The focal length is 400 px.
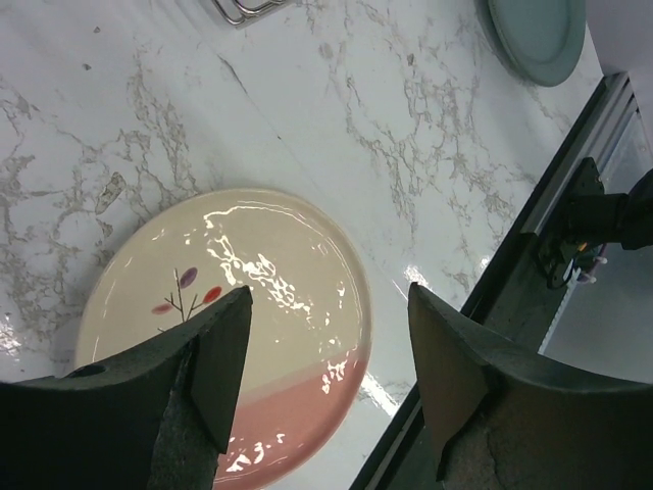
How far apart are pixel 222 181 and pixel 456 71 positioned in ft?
0.91

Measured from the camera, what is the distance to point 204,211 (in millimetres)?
263

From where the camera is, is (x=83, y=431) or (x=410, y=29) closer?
(x=83, y=431)

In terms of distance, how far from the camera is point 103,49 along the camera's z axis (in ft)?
0.75

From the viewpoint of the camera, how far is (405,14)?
362 millimetres

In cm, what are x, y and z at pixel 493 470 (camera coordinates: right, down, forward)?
(3.0, 4.1, 7.3)

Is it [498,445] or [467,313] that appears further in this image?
[467,313]

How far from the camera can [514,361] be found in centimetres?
7.8

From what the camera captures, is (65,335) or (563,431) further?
(65,335)

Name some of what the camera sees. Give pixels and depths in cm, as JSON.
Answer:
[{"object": "cream-and-pink plate", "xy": [265, 307], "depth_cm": 29.1}]

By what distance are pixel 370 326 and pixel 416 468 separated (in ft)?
0.54

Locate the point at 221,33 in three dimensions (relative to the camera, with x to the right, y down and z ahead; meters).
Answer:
(-0.074, -0.143, 0.267)

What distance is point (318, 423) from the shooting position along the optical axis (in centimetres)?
31.2

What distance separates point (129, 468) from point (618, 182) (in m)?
0.77

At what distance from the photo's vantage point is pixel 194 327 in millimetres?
101

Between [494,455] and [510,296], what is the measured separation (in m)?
0.44

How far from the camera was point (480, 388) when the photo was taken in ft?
0.25

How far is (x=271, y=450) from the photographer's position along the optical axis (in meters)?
0.29
